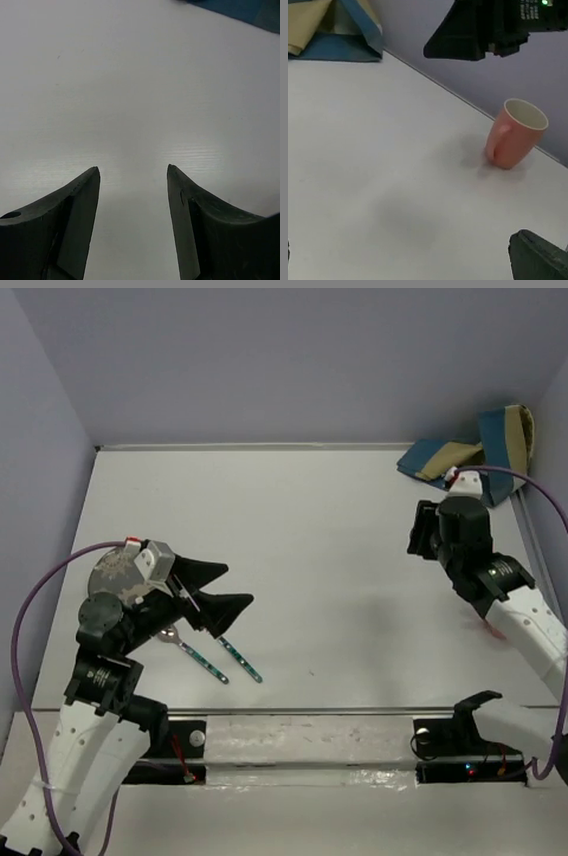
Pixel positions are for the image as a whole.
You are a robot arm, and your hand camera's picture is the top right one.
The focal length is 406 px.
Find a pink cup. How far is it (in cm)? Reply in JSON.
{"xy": [514, 133], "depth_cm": 65.7}
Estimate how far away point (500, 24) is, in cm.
38.4
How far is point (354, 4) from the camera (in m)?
0.811
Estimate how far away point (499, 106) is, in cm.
88.0
